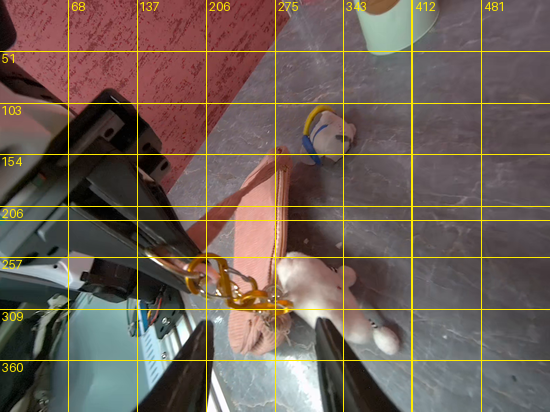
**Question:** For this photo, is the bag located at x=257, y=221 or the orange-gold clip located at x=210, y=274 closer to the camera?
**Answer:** orange-gold clip

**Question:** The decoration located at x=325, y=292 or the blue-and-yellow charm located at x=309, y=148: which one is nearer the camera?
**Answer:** decoration

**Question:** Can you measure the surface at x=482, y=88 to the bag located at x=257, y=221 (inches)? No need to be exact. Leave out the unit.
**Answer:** 13

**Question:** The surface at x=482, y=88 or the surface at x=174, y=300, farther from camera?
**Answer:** surface at x=174, y=300

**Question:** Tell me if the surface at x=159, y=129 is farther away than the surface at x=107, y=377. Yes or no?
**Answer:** Yes.

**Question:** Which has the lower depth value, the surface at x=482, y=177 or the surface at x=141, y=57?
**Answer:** surface at x=482, y=177

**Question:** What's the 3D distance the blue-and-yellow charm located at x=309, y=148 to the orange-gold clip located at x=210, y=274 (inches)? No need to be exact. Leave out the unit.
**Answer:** 10

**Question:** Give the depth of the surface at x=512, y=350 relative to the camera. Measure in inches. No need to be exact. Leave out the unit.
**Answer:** 8

